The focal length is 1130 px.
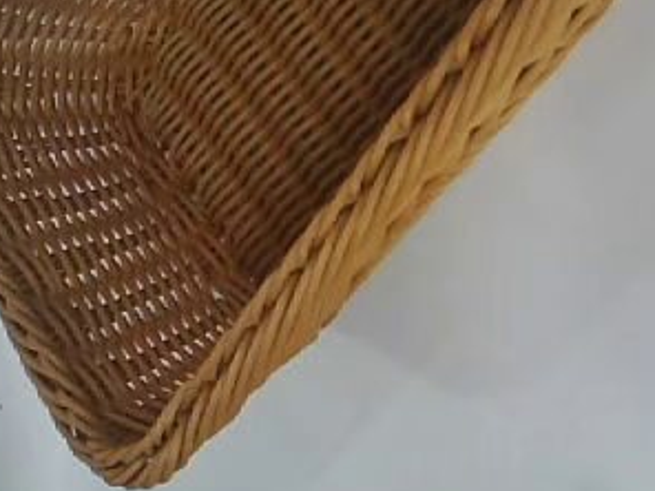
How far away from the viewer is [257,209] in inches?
15.56

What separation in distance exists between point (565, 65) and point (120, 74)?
0.178 metres

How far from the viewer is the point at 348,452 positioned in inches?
15.00

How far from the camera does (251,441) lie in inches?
16.20

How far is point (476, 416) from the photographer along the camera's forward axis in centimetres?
34.1

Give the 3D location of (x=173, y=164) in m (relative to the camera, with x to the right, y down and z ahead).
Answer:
(-0.056, -0.030, 0.420)

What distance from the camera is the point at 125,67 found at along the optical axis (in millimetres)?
425

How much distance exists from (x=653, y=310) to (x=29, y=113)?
229 mm

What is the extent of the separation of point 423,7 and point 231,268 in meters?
0.115

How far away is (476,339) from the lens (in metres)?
0.344

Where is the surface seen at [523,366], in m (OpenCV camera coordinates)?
(0.058, 0.036, 0.334)

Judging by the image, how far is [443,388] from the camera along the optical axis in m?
0.350

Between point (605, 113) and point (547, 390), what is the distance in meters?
0.082

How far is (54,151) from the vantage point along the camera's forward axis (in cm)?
40.9

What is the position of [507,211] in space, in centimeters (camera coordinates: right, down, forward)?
(5.4, -1.0, 33.5)

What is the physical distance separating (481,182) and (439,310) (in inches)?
1.69

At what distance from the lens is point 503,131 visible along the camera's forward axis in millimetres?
335

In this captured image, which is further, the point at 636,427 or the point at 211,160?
the point at 211,160

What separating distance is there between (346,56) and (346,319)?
0.087 m
